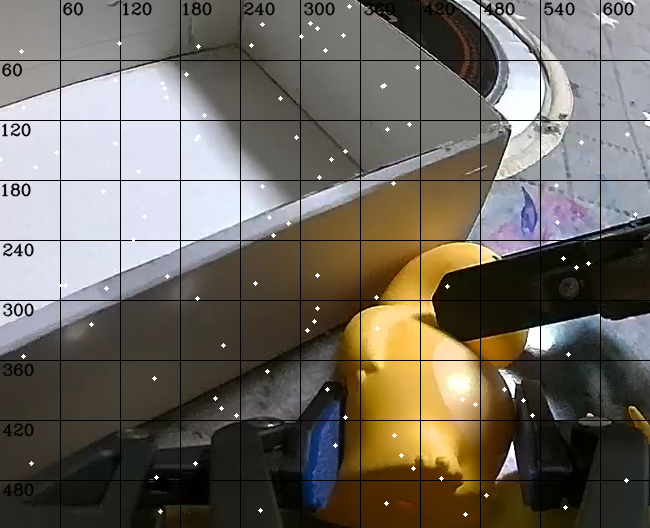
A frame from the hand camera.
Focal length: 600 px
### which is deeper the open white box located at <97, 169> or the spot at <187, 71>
The spot at <187, 71>.

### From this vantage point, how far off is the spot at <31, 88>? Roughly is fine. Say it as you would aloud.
Ten inches.

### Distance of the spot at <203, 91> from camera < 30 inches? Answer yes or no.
Yes.

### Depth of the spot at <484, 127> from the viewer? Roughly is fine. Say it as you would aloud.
Seven inches.

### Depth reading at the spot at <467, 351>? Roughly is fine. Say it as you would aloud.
Six inches.

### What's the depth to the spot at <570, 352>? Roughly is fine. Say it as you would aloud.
Eight inches.

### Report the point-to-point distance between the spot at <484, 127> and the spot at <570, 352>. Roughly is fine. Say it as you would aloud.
Four inches.

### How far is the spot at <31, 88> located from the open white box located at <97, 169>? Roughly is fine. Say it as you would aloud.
Three inches.

